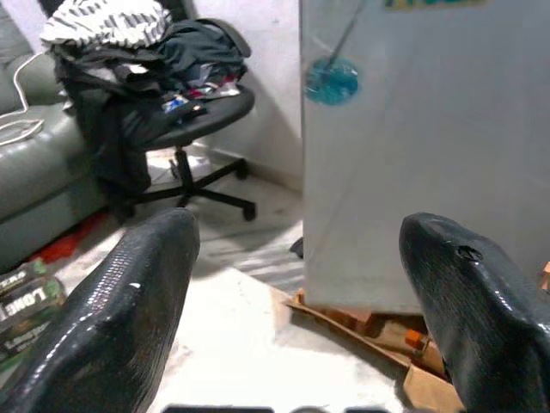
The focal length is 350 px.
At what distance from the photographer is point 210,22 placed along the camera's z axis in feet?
3.931

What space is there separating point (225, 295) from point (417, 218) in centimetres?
104.0

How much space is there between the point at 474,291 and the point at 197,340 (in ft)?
3.274

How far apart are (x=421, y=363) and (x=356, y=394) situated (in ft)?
0.561

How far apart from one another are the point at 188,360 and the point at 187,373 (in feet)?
0.113

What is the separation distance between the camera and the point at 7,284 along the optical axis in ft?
3.314

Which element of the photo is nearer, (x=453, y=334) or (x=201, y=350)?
(x=453, y=334)

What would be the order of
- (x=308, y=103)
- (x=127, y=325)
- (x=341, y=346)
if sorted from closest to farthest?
1. (x=127, y=325)
2. (x=308, y=103)
3. (x=341, y=346)

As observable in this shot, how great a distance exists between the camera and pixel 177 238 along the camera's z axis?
80mm

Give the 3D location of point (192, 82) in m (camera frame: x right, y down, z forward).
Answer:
(-0.270, -0.389, 1.096)

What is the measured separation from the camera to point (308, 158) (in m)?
0.562

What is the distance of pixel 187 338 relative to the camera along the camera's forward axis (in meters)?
0.966

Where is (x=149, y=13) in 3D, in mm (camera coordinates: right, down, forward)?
(-394, -589, 1062)

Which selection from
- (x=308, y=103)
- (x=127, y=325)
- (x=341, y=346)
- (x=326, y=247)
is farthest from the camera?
(x=341, y=346)

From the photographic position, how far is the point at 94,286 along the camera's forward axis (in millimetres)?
60

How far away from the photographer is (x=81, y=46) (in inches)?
37.59

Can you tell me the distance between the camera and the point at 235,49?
3.759 feet

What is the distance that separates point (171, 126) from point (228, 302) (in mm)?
543

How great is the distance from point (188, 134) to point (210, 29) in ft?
1.310

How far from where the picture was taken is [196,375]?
0.884 meters

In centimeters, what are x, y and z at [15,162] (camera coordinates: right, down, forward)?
(-82.8, -13.8, 109.5)

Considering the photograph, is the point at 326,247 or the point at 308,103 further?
the point at 326,247

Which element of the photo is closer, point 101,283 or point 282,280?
point 101,283
